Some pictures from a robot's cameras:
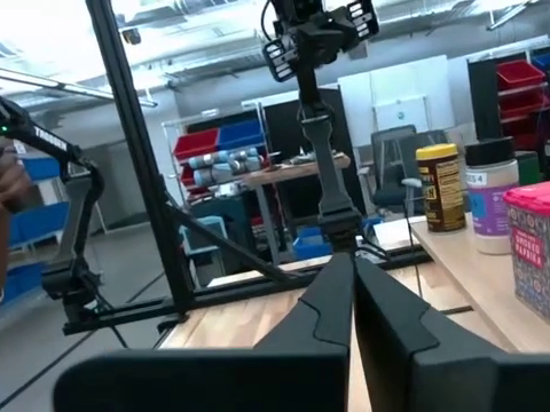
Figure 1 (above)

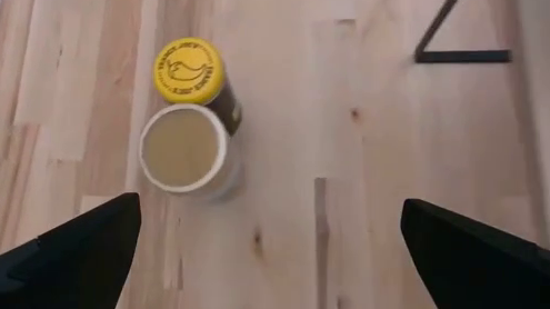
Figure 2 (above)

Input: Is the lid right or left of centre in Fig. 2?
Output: left
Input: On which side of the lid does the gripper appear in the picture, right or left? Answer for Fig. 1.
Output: left
